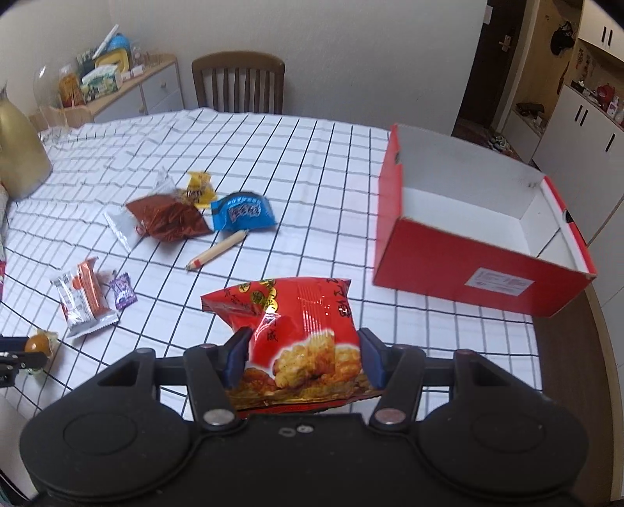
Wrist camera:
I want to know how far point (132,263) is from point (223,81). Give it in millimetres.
About 1080mm apart.

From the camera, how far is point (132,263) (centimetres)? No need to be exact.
About 33cm.

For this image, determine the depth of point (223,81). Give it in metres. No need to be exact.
1.04m, roughly.

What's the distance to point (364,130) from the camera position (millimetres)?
547mm.

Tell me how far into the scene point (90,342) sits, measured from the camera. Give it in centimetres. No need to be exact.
It's 26cm away.

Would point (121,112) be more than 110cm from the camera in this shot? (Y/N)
N

